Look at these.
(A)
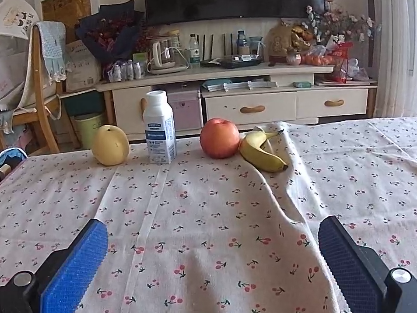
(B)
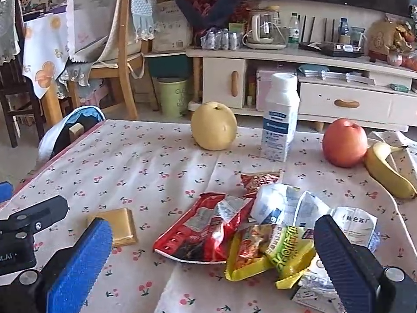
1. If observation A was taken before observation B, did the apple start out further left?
yes
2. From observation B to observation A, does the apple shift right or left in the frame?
left
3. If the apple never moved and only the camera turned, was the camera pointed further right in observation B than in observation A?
no
